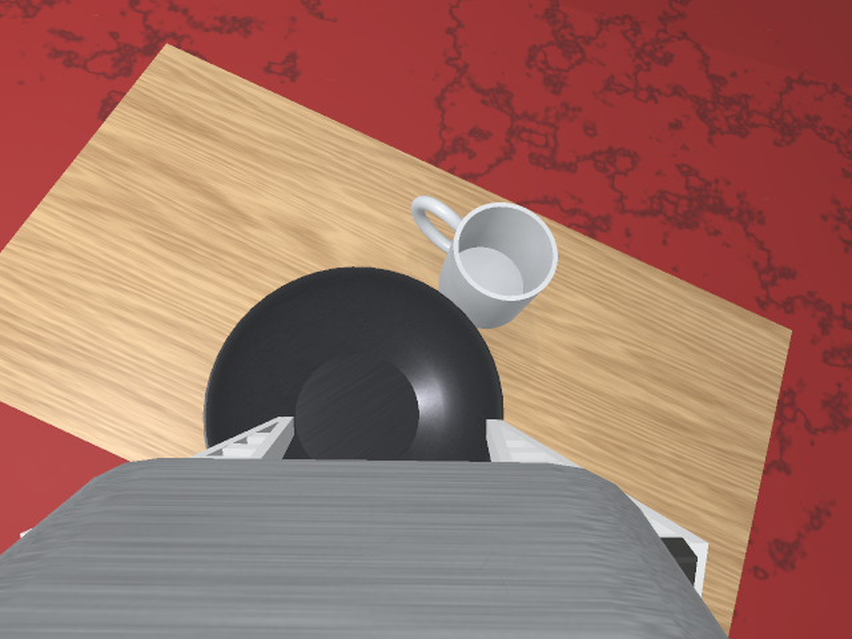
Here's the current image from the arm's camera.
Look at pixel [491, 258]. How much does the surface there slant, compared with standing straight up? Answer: 90 degrees
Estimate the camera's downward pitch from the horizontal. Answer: 71 degrees
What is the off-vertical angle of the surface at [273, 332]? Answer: 50 degrees
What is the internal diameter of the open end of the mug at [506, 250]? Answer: 6.6 cm
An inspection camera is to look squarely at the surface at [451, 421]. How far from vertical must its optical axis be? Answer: 28 degrees
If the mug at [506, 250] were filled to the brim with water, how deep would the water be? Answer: 6.5 cm
